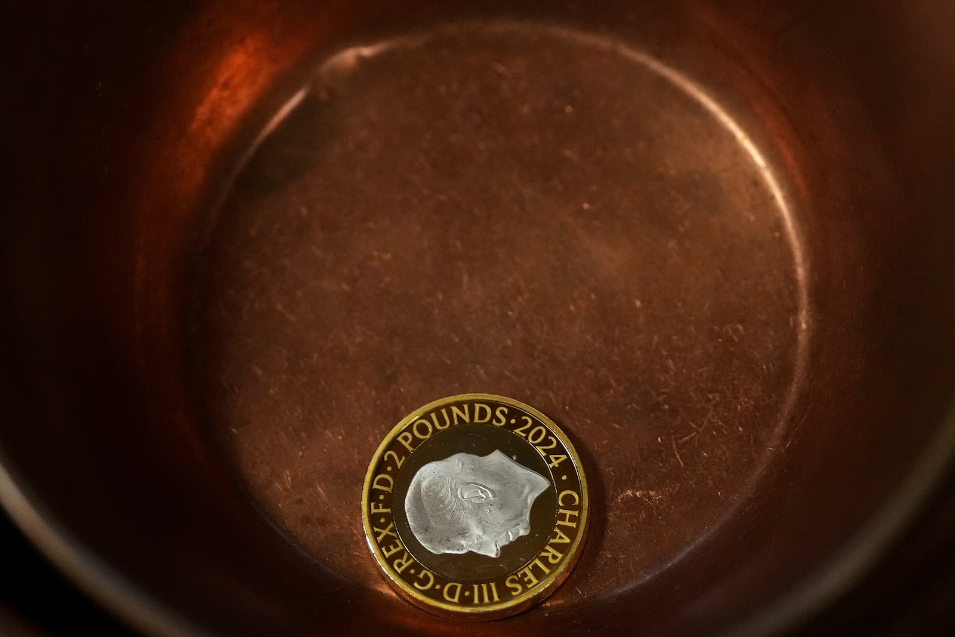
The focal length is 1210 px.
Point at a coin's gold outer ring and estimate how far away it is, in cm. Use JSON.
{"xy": [501, 606], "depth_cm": 14.8}
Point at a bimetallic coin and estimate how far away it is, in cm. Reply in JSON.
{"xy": [475, 506], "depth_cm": 15.2}
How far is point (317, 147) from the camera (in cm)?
17.6
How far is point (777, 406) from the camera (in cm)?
16.1
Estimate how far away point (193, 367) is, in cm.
16.4
